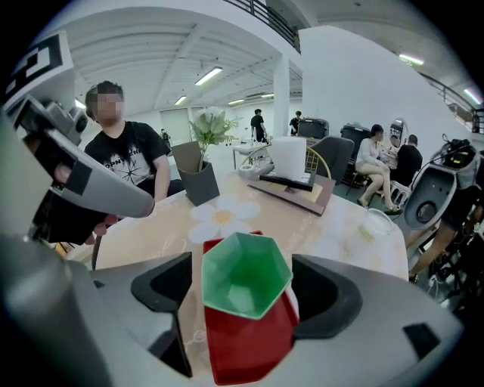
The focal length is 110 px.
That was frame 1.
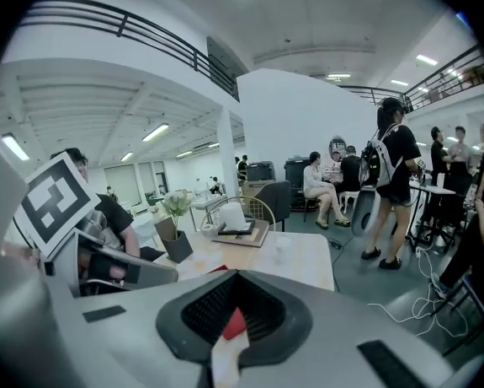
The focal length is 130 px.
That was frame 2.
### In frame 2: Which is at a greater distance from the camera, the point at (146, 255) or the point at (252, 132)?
point at (252, 132)

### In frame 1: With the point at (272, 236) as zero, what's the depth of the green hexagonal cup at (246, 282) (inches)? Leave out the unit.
-3

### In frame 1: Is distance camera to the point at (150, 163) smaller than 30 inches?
Yep.

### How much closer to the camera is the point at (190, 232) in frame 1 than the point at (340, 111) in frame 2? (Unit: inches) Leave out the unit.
79

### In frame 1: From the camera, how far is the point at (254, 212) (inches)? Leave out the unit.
10

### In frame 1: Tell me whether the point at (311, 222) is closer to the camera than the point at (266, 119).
Yep.

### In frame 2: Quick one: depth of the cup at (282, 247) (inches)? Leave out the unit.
13

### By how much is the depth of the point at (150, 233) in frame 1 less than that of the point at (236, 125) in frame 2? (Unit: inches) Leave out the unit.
144

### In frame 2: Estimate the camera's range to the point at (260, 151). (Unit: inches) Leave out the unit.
120

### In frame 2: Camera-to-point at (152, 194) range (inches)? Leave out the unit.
170

